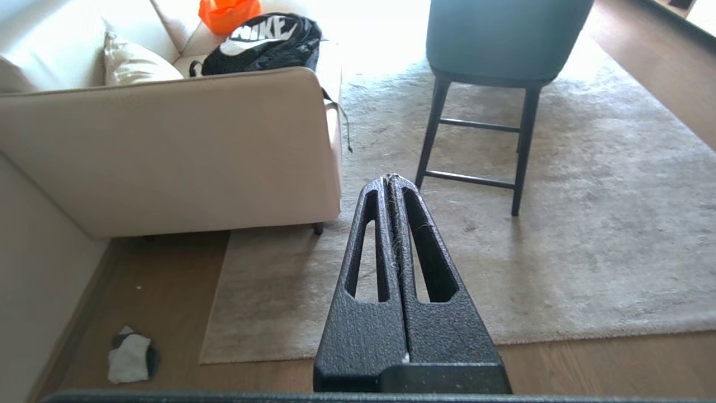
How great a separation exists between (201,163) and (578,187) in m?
1.333

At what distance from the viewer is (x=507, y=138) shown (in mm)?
1587

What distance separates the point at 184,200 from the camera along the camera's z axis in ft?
3.515

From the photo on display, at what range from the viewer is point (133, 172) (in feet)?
3.217

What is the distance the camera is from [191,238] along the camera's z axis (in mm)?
1351

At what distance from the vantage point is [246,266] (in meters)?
1.246

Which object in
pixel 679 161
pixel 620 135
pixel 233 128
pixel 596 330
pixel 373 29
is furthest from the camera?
pixel 373 29

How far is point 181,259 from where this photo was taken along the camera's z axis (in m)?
1.293

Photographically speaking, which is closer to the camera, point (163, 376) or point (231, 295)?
point (163, 376)

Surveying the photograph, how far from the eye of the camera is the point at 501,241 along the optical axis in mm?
1237

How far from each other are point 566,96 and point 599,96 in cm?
15.0

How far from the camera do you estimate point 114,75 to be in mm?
988

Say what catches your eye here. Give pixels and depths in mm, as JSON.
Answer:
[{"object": "floor", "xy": [163, 291], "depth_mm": 1217}, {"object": "cloth", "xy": [130, 356], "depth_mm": 1030}, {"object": "green chair", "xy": [498, 38], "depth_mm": 902}]

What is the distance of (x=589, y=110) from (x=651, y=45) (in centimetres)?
83.7

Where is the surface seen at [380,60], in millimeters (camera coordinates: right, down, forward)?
(131, -863, 2123)

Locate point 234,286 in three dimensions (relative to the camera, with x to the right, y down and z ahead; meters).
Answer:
(-0.415, 0.267, 1.200)

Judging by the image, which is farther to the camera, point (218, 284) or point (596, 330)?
point (218, 284)

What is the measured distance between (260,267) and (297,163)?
44.6cm
